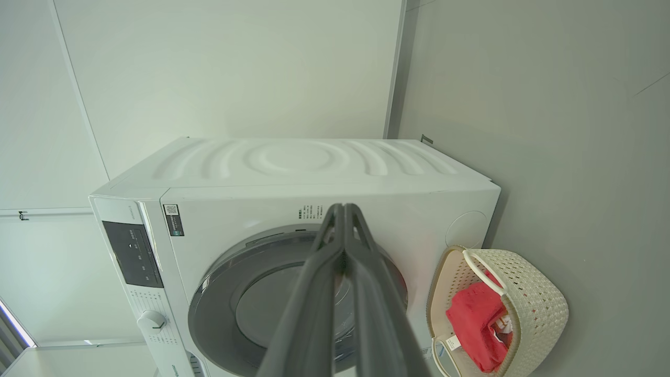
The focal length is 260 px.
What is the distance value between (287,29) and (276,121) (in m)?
0.279

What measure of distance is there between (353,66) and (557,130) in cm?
67.3

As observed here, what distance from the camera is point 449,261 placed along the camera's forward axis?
0.485 metres

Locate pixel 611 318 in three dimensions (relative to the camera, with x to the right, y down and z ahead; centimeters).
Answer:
(35.7, 14.1, 31.4)

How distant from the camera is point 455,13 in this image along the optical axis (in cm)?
54.0

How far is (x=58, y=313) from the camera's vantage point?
1.044 meters

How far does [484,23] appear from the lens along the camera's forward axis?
0.456 m

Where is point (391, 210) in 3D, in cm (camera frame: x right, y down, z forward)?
(9.5, 0.2, 43.2)

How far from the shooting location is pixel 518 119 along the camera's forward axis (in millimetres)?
431

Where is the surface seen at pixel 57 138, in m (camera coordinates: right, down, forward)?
(-0.893, -0.228, 0.795)

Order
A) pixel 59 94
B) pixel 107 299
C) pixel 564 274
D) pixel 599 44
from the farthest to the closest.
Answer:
pixel 107 299 > pixel 59 94 > pixel 564 274 > pixel 599 44

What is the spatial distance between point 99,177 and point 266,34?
74.3cm

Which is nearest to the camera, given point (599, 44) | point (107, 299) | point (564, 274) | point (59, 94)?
point (599, 44)

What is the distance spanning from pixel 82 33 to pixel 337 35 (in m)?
0.752

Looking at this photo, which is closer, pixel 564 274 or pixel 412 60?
pixel 564 274

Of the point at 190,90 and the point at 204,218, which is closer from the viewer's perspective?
the point at 204,218

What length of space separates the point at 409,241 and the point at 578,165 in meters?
0.259

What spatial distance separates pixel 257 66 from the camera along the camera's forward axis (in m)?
0.818

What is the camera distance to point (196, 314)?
1.384 feet

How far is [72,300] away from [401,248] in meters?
1.372

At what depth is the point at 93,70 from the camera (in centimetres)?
74.5

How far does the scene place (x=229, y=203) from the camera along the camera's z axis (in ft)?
1.288
